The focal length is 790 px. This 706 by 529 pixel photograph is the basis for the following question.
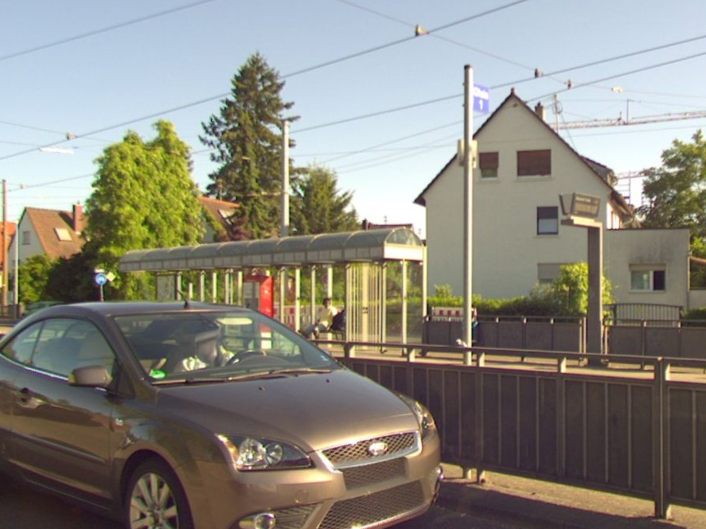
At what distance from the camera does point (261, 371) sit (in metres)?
4.82

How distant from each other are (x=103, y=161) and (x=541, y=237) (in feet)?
91.7

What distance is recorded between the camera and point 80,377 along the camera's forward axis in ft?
15.4

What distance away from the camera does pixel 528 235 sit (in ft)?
127

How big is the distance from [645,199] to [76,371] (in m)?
60.0

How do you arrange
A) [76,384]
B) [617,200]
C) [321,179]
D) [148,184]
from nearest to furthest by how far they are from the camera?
[76,384]
[617,200]
[148,184]
[321,179]

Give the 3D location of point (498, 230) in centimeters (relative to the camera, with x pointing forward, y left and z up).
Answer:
(3928, -731, 168)

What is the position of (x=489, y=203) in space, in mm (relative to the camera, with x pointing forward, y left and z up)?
(39525, -6869, 3005)

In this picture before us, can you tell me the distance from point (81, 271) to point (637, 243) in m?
38.0

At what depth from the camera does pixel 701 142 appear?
182 feet

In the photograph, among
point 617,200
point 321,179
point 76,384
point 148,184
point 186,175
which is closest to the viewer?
point 76,384

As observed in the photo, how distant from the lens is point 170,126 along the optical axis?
55.8 metres

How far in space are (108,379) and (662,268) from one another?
3536 cm

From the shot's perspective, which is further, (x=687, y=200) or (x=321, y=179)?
(x=321, y=179)

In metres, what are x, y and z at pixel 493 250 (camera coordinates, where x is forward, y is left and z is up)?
(39.32, -7.08, 0.71)

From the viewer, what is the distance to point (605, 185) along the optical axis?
1465 inches

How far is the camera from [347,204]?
2718 inches

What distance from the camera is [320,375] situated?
527 centimetres

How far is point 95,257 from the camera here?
166ft

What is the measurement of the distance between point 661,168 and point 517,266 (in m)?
26.4

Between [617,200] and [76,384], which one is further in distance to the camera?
[617,200]

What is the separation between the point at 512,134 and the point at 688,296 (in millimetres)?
11498
